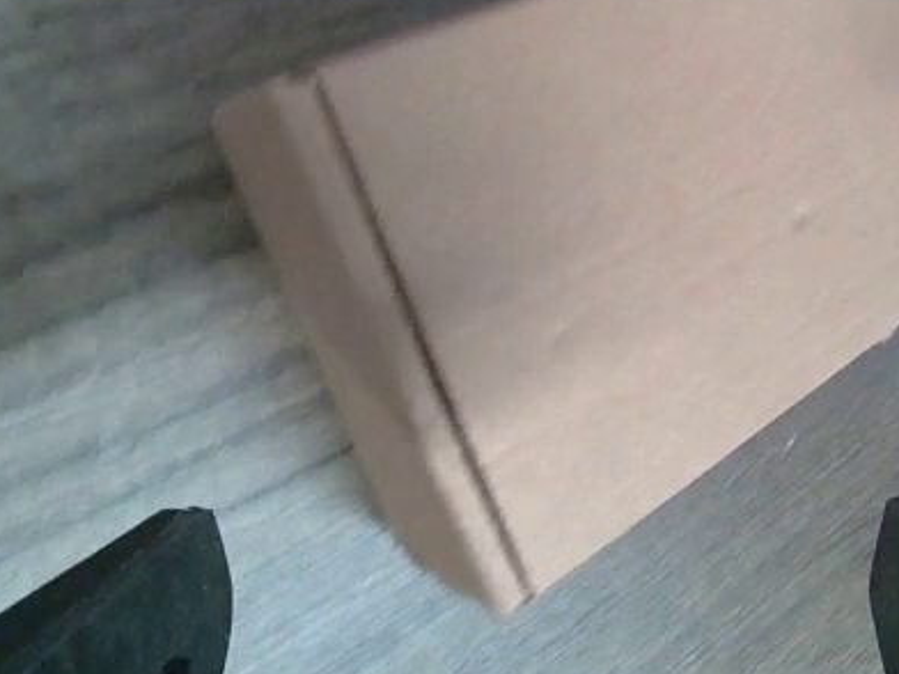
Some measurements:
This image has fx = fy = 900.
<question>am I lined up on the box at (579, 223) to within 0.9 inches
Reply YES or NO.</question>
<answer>YES</answer>
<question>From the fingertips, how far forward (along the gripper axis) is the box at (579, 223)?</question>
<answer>Roughly 6.4 centimetres ahead of the tips.</answer>
